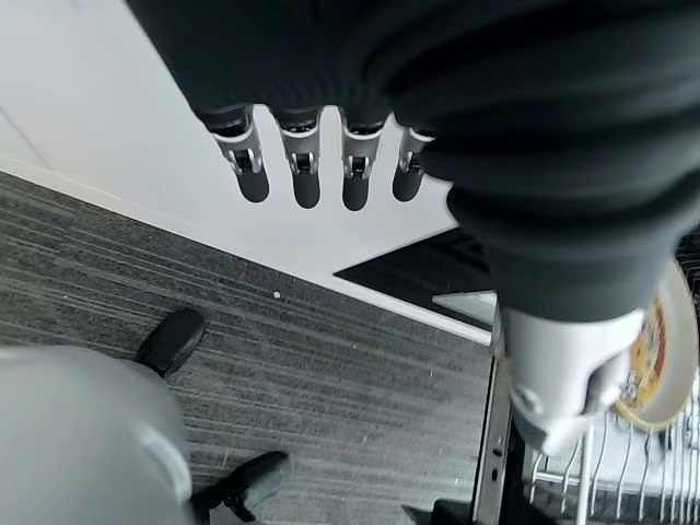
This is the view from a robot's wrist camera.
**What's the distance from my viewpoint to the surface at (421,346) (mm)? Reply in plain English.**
The surface at (421,346) is at a depth of 789 millimeters.

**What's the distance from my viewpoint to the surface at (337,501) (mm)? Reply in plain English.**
The surface at (337,501) is at a depth of 670 millimeters.

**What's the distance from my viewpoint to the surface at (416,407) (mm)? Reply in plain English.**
The surface at (416,407) is at a depth of 767 millimeters.

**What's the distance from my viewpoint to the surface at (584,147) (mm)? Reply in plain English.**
The surface at (584,147) is at a depth of 44 millimeters.

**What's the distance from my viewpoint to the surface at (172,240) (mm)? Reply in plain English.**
The surface at (172,240) is at a depth of 590 millimeters.

